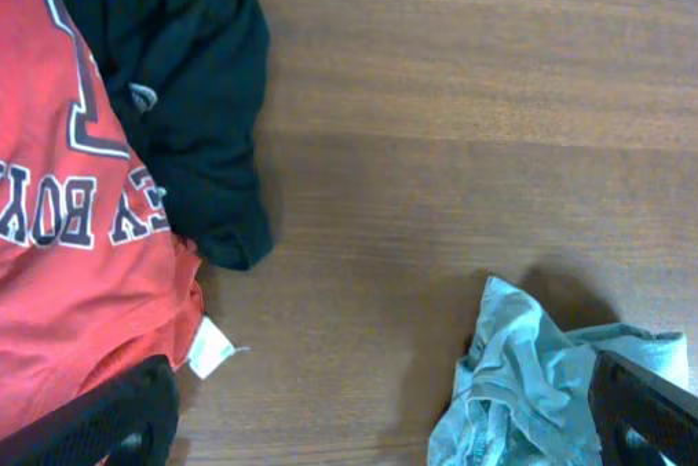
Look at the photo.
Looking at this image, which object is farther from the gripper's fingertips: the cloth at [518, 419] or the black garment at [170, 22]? the black garment
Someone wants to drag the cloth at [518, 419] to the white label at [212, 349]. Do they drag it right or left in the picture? left
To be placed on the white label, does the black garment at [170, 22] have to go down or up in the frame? down
